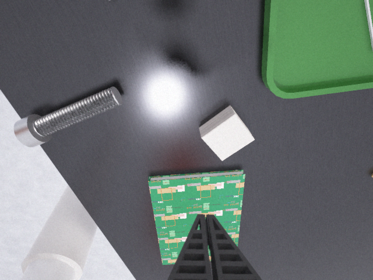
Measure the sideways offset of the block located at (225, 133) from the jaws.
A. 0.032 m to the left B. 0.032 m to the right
B
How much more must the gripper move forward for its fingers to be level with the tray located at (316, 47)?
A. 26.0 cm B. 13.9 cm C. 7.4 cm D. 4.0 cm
B
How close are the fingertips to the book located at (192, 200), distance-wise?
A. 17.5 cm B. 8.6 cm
A
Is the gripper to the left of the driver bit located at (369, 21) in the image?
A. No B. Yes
B
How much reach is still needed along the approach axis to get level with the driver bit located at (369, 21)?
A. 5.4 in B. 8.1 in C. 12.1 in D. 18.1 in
A
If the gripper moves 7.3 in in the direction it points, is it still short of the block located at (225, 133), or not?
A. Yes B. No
B
